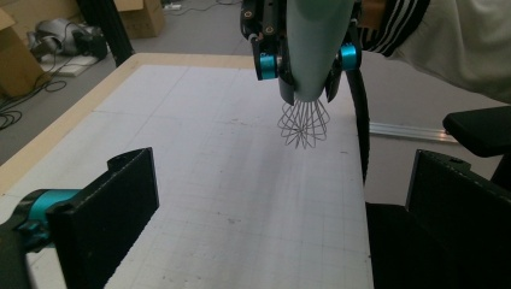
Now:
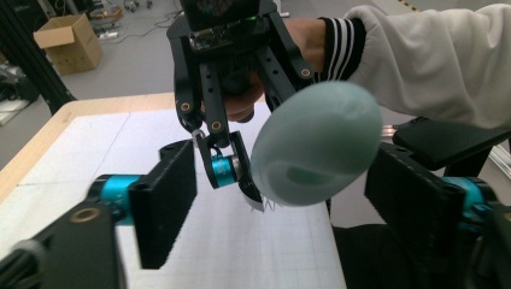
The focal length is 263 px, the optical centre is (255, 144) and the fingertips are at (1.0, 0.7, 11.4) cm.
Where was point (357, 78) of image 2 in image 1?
[414, 39]
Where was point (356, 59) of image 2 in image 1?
[417, 18]
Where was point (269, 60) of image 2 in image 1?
out of view
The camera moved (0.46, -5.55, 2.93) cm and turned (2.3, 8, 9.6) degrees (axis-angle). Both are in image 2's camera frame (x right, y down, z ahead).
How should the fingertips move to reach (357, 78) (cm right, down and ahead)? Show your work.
Same point in image 1: (414, 39)
Lens distortion: small
With the camera's turn undone = (414, 39) rotated by (-2.3, -8, -9.6) degrees = (349, 37)
Parallax in y = 37 - 78 = -41 px
Pixels from centre = 37 - 144 = -107 px
Depth = (focal length * move down - pixels from centre * move ahead) / parallax = (263 * (-5.55) - (-107) * 2.93) / (-41) = (-1459.65 - (-313.51)) / (-41) = -1146.14 / (-41) = 28.0 cm
Right of the camera = (x - centre x) * depth / focal length = (357 - 255) * 28.0 / 263 = 10.9 cm
Down from the camera = (y - centre y) * depth / focal length = (78 - 144) * 28.0 / 263 = -7.0 cm
Offset = (right, down, depth) - fingertips = (10.9, -7.0, 28.0) - (1.0, 0.7, 11.4) = (9.9, -7.7, 16.6) cm
Between the fingers? no
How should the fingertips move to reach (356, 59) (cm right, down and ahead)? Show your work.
Same point in image 1: (417, 18)
Lens distortion: small
With the camera's turn undone = (417, 18) rotated by (-2.3, -8, -9.6) degrees = (348, 18)
Parallax in y = 18 - 59 = -41 px
Pixels from centre = 18 - 144 = -126 px
Depth = (focal length * move down - pixels from centre * move ahead) / parallax = (263 * (-5.55) - (-126) * 2.93) / (-41) = (-1459.65 - (-369.18)) / (-41) = -1090.47 / (-41) = 26.6 cm
Right of the camera = (x - centre x) * depth / focal length = (356 - 255) * 26.6 / 263 = 10.2 cm
Down from the camera = (y - centre y) * depth / focal length = (59 - 144) * 26.6 / 263 = -8.6 cm
Offset = (right, down, depth) - fingertips = (10.2, -8.6, 26.6) - (1.0, 0.7, 11.4) = (9.2, -9.3, 15.2) cm
Between the fingers? no
